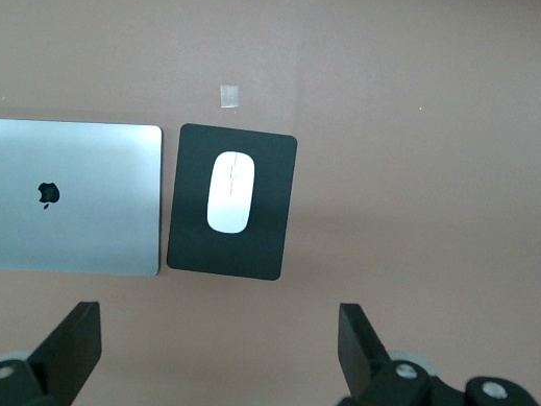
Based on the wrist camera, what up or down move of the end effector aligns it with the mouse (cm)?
up by 0.4 cm
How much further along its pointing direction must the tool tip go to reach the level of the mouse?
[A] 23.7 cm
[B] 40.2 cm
B
